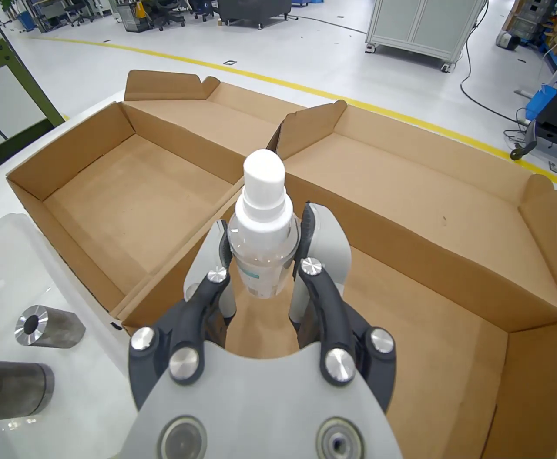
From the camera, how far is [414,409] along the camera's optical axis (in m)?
0.169

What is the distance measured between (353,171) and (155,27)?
4476 millimetres

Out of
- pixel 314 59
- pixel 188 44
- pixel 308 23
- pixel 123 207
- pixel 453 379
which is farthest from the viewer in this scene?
pixel 308 23

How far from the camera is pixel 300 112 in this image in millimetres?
254

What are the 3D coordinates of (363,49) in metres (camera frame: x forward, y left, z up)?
(2.129, -1.021, 1.873)

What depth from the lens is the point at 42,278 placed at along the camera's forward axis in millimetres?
235

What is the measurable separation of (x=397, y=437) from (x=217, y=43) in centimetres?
331.8

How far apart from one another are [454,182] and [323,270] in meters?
0.336

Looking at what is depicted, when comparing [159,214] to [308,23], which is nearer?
[159,214]

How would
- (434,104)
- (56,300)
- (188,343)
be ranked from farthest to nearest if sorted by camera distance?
(434,104) → (56,300) → (188,343)

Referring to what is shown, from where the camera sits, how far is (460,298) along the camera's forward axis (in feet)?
0.674

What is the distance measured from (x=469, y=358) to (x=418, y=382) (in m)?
0.062

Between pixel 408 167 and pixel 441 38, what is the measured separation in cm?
242.5

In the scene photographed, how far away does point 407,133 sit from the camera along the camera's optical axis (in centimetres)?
33.6

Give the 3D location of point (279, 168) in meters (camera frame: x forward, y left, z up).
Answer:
(0.078, -0.003, 0.020)

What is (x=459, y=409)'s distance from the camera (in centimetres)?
16.4

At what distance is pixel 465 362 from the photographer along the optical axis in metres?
0.183

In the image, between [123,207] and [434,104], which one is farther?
[434,104]

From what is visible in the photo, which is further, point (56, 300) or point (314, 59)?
point (314, 59)

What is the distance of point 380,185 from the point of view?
0.246 m

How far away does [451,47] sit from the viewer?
5.383 feet

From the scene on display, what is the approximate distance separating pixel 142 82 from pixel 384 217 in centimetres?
46.4

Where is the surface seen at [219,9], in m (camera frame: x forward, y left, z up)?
(2.679, 0.689, 2.923)
